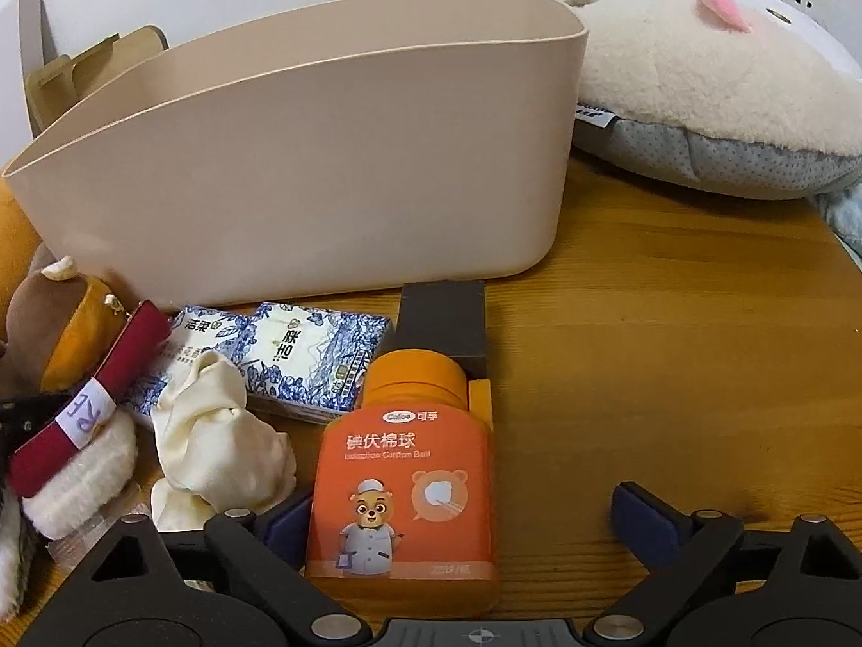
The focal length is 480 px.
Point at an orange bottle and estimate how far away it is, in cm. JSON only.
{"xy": [406, 486], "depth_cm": 11.6}
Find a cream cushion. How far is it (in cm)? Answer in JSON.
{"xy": [726, 82], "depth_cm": 18.4}
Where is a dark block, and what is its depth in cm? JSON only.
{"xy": [444, 319], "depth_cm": 16.8}
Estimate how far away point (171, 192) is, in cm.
15.0
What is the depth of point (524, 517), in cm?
15.7
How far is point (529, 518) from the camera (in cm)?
15.7
